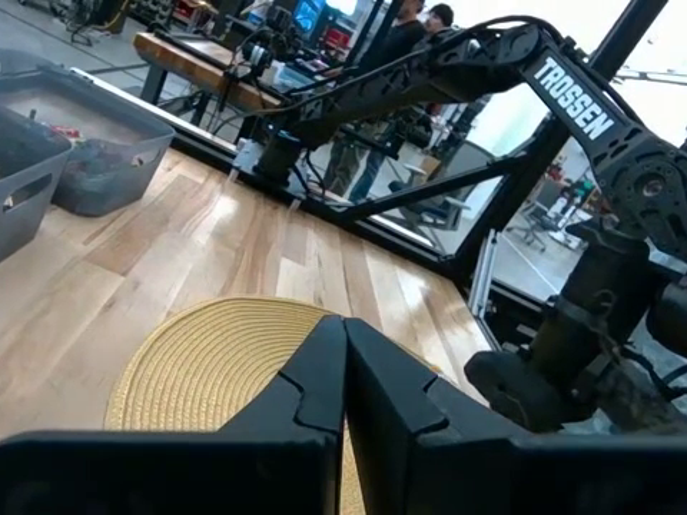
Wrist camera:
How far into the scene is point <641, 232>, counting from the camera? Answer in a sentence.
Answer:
The camera is 35.1 cm from point <641, 232>.
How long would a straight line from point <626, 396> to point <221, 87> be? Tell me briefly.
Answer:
Looks like 169.7 cm.
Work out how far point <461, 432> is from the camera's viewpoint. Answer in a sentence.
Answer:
That's 5.8 cm.
